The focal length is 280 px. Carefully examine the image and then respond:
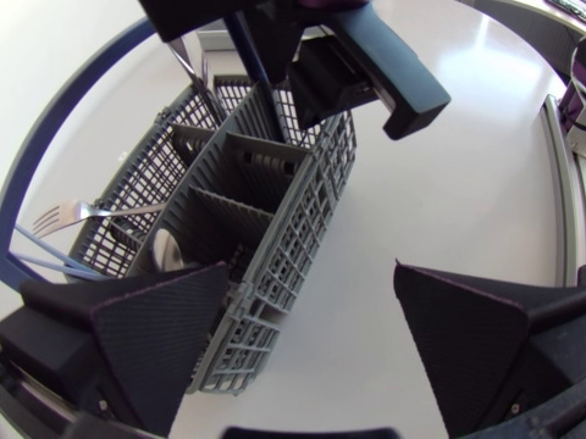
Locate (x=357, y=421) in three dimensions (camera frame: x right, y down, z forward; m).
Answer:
(0.050, 0.170, 0.182)

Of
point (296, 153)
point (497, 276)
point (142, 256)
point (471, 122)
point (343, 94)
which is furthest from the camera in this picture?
point (471, 122)

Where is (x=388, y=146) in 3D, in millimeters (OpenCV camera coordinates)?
(110, -83, 297)

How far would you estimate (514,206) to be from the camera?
0.232m

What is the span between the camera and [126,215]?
0.656 ft

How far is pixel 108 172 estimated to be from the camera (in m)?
0.381

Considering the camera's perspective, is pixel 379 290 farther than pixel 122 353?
Yes

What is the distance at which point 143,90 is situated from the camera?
484 mm

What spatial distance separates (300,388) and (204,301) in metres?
0.168

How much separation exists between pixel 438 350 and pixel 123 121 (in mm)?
577

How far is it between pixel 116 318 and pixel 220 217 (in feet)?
0.541

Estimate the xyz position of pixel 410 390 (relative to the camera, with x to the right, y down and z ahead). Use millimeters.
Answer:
(95, 146, 185)

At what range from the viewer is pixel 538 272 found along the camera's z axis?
0.641ft

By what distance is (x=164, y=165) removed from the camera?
24.1 cm

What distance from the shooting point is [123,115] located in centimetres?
45.6

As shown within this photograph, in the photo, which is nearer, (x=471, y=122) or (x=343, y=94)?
(x=343, y=94)

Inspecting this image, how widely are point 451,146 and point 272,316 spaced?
0.890 ft

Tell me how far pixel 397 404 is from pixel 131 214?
0.269m

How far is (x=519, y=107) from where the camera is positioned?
29.0 centimetres

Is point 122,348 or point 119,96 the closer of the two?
point 122,348

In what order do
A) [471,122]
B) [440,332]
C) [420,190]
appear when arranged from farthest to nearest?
[471,122] > [420,190] > [440,332]

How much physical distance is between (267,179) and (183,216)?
0.071 metres

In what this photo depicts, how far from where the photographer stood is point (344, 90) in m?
0.092
